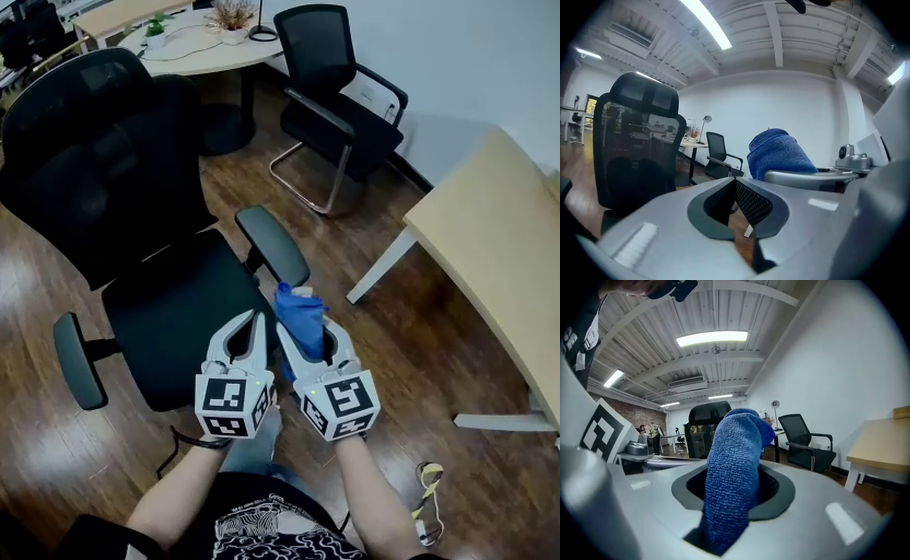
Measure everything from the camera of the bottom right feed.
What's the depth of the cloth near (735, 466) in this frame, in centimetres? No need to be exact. 6 centimetres.
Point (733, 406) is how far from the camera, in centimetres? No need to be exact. Looks like 509 centimetres.
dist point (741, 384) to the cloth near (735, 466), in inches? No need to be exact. 159 inches or so.
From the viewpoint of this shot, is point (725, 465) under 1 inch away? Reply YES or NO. NO
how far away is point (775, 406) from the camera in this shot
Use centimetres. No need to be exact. 125 centimetres from the camera.
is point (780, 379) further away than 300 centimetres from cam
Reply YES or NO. NO
